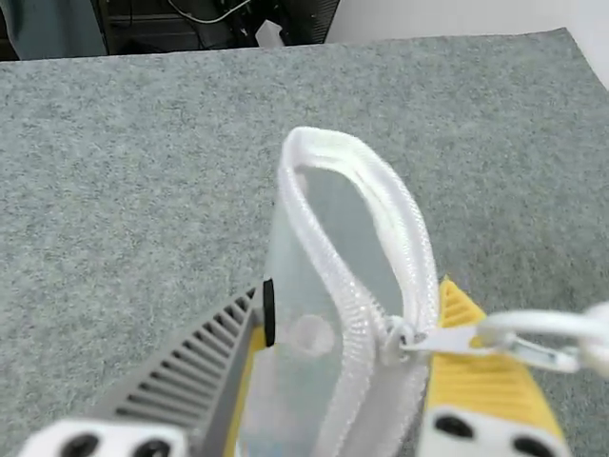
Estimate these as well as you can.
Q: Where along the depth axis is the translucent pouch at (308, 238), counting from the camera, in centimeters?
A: 12.6
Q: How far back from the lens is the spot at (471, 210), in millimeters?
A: 433
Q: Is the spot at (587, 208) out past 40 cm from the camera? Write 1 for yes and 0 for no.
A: 1
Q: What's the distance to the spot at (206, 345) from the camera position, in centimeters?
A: 10.1
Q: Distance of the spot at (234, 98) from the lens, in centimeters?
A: 42.0
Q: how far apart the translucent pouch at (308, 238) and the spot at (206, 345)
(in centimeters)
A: 4.3
